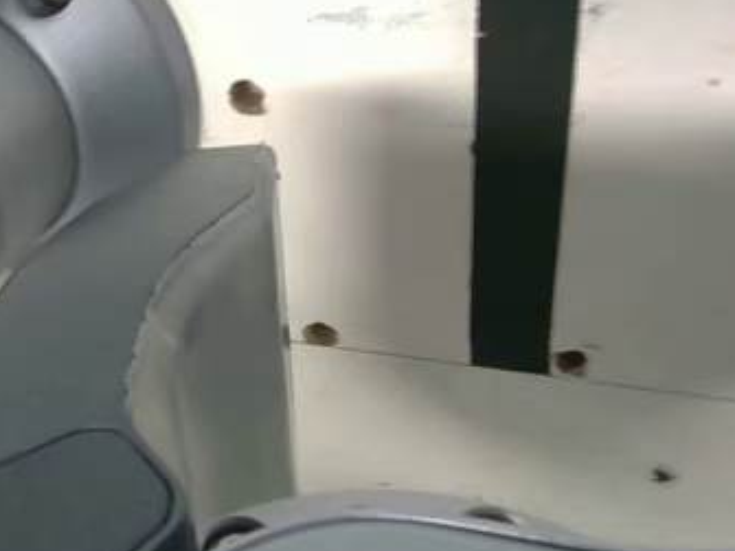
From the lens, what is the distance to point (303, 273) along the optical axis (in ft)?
0.734

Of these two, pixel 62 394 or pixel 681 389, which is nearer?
pixel 62 394

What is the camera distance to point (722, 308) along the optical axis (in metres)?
0.204

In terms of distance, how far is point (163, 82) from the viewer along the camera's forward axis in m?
0.188

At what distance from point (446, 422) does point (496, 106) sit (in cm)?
9.6

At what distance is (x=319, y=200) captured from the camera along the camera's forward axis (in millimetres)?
210

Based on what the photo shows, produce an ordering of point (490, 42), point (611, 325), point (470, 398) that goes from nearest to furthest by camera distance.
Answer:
point (490, 42) → point (611, 325) → point (470, 398)

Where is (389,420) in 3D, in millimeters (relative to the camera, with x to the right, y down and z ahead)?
(6, 41, 247)

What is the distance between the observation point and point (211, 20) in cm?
18.7

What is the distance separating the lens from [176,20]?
18.8 centimetres

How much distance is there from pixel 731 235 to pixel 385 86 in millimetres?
81

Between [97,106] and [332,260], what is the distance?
0.070 m

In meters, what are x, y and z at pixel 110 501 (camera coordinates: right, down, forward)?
(-0.021, 0.018, 0.068)

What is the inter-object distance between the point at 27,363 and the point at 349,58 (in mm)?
124

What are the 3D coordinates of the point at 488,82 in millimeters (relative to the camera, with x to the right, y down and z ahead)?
(25, -41, 183)

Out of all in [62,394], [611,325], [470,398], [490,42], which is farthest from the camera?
[470,398]

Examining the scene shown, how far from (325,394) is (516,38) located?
116 millimetres

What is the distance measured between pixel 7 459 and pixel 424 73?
0.444 feet

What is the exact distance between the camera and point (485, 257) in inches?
8.23

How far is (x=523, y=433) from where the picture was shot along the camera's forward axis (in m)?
0.239

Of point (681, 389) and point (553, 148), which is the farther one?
point (681, 389)

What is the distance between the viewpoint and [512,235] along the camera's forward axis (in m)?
0.204

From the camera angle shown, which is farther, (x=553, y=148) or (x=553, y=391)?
(x=553, y=391)
